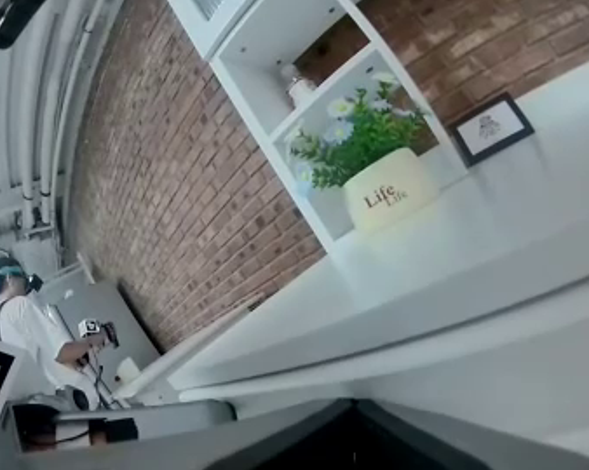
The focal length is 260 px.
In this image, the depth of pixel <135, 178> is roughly 146.5 cm.
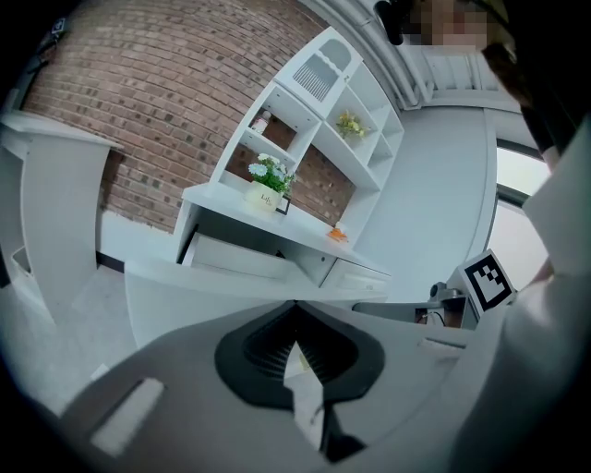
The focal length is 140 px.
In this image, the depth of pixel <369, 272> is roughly 53.0 cm.
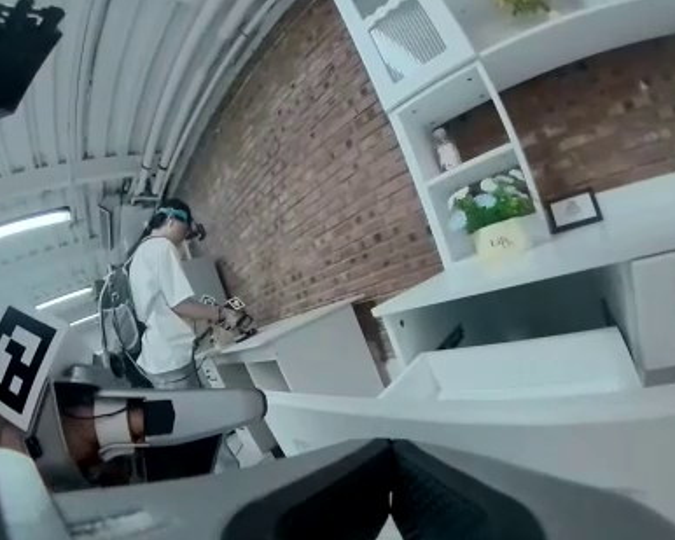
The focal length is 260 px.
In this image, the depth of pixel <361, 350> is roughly 121.9 cm.
